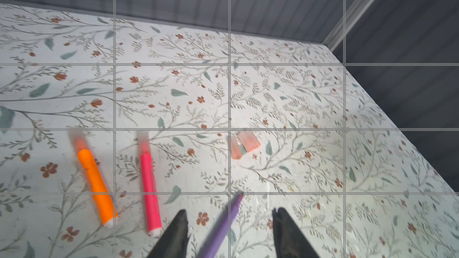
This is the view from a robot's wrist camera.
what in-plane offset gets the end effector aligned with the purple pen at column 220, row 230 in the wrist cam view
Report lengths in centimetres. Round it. left by 1cm, down by 15cm
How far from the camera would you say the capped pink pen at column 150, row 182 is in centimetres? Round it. about 25cm
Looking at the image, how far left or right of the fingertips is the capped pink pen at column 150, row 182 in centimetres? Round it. left by 10cm
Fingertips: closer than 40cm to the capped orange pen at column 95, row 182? yes
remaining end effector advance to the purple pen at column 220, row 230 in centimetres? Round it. about 9cm
